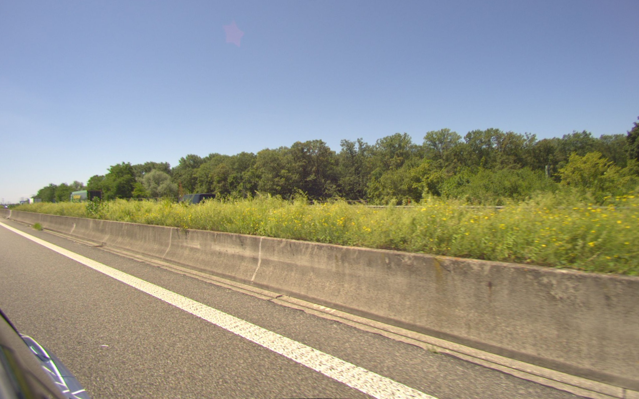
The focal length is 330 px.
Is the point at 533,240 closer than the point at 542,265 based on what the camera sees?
No

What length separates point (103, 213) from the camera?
44.9ft

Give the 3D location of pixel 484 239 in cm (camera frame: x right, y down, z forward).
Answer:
(190, 45, 371)

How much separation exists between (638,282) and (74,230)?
1850cm

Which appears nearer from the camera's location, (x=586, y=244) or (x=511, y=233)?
(x=586, y=244)

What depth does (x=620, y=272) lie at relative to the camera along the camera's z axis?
2836mm

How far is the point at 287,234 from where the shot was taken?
618 centimetres

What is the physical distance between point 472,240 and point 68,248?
1253 centimetres

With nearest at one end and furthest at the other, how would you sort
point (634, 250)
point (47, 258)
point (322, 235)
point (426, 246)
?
point (634, 250) < point (426, 246) < point (322, 235) < point (47, 258)

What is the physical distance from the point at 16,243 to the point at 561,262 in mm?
17224

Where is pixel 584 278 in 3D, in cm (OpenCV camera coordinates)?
(237, 69, 291)

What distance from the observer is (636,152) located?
47701 mm

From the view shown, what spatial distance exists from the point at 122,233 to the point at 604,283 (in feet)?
38.9

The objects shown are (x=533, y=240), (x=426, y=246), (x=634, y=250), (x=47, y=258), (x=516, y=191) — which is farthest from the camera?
(x=516, y=191)

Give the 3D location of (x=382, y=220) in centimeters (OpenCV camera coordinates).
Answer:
(117, 36, 568)

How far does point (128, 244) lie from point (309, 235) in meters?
7.30

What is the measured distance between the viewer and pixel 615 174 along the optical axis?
2355cm

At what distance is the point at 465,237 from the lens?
3.90m

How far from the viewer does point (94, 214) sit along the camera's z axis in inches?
540

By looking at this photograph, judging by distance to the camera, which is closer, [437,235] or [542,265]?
[542,265]

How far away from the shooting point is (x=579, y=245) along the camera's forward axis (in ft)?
10.4

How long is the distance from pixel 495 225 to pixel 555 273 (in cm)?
96

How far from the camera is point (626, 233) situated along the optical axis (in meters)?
3.12
